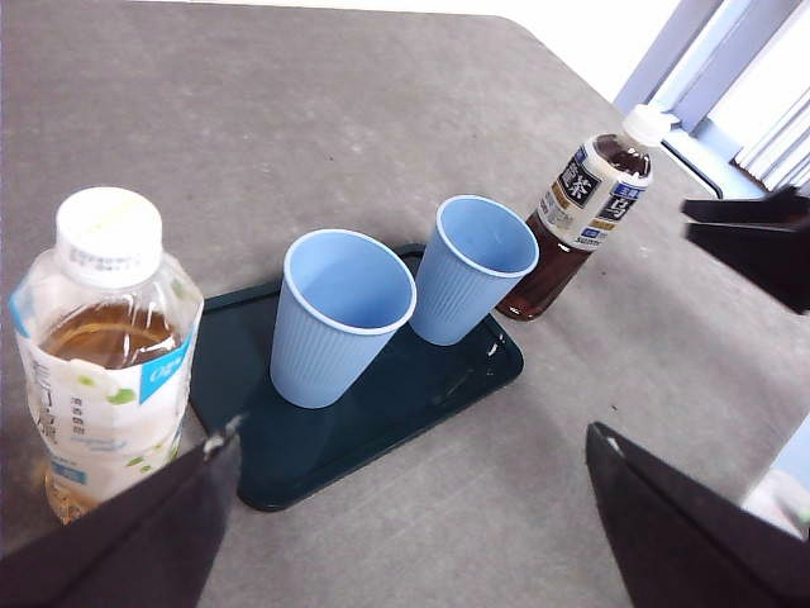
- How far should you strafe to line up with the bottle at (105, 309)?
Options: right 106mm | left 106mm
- left 106mm
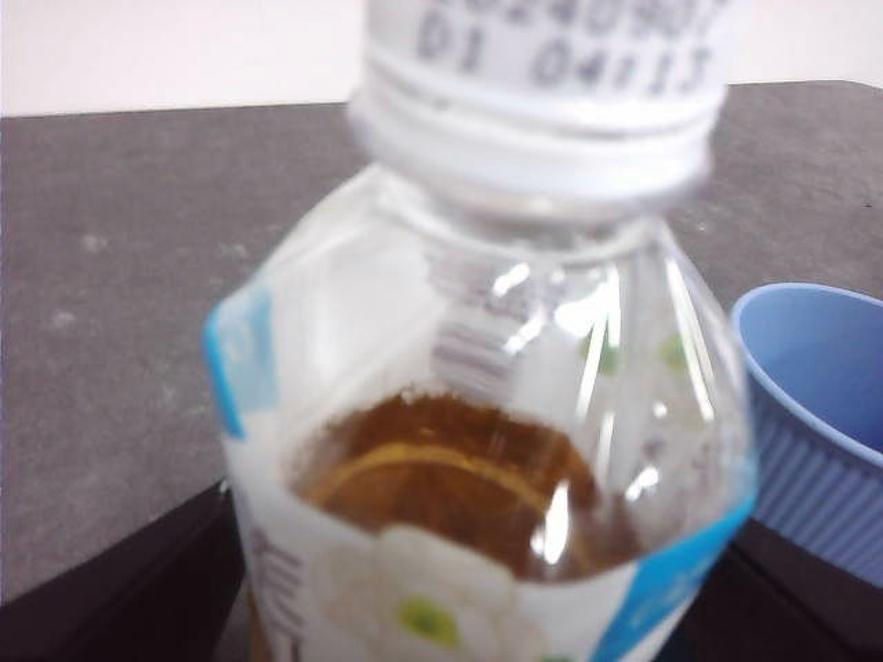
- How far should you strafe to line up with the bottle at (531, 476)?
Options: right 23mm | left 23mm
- right 23mm
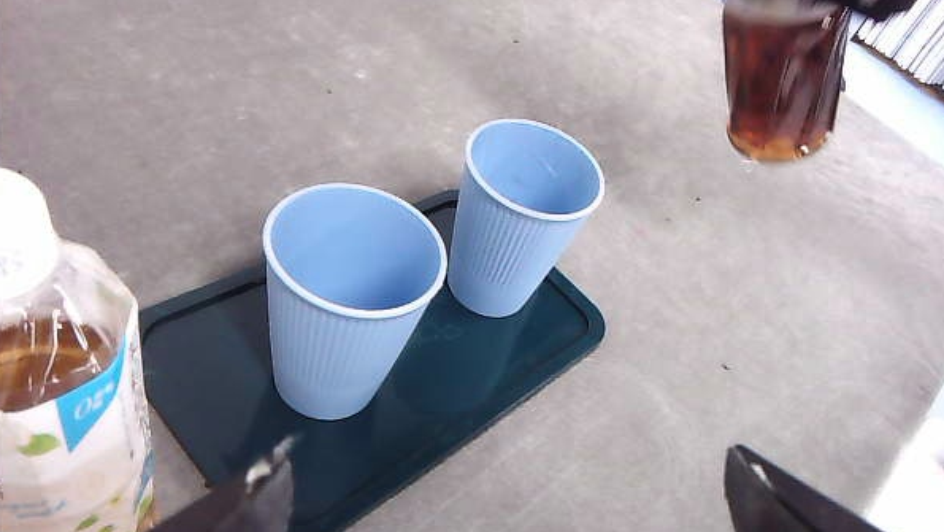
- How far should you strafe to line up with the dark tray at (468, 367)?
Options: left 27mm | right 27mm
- left 27mm
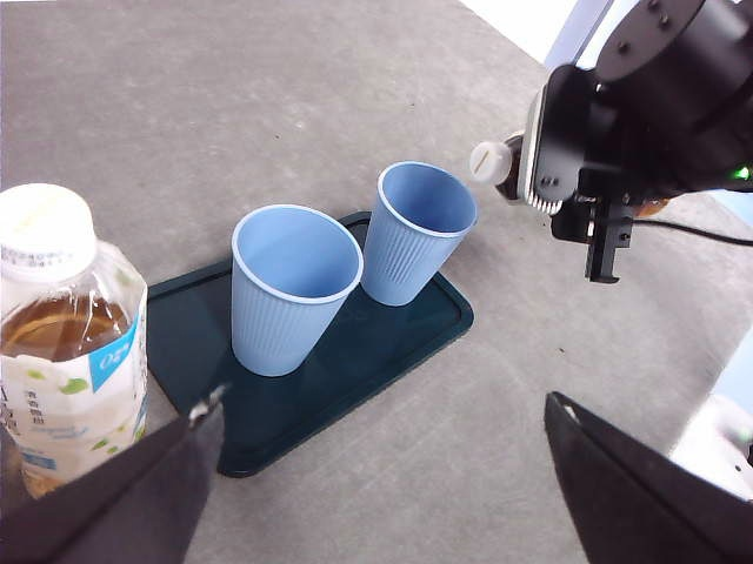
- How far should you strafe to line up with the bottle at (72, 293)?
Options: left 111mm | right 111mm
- left 111mm
